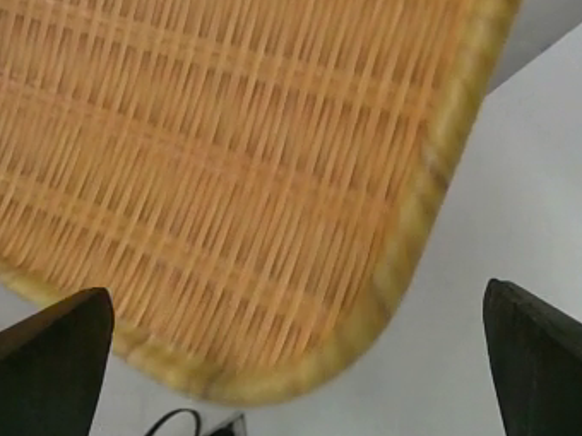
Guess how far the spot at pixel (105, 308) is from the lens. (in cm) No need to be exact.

about 15 cm

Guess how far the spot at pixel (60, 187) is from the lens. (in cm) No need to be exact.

about 22 cm

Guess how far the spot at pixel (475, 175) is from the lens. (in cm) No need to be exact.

about 52 cm

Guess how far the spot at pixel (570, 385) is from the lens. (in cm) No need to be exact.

about 10 cm

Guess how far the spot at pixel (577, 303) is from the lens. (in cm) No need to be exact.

about 41 cm

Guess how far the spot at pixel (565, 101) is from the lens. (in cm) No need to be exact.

about 49 cm

